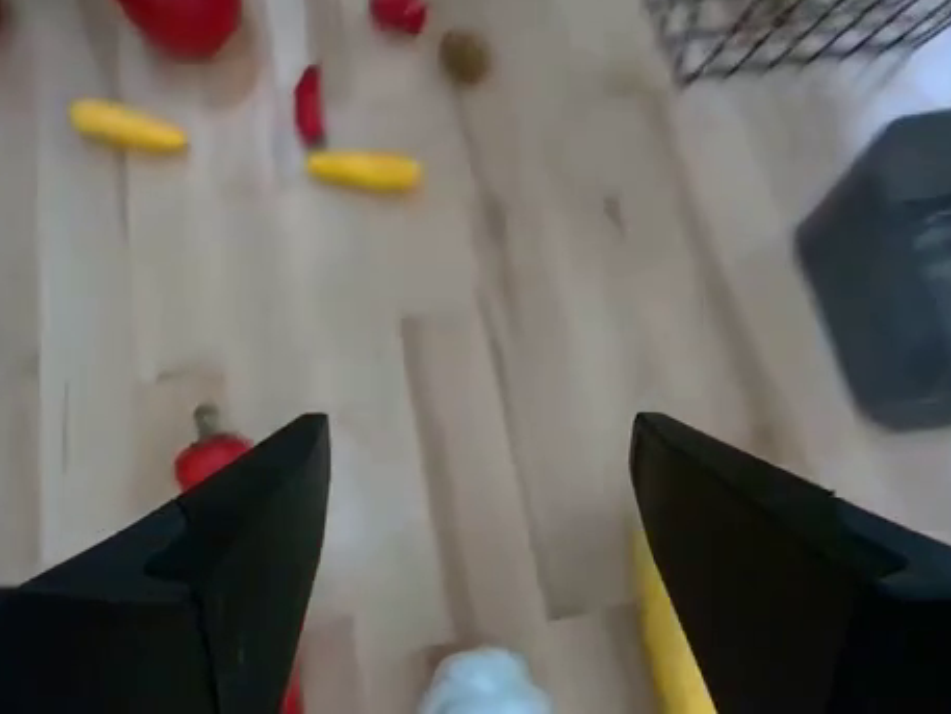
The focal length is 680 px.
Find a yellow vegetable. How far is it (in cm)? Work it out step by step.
Position in the image: (107, 121)
Edges: (69, 112), (186, 141)
Span in the image = sqrt((186 - 69)**2 + (141 - 112)**2) = 121 px
Physical span ~ 6.3 cm
Depth = focal length * physical span / span in the image = 680 * 6.3 / 121 = 35.4 cm
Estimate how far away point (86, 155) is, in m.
0.37
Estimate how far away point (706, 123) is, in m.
0.39
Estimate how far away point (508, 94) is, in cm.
39.2
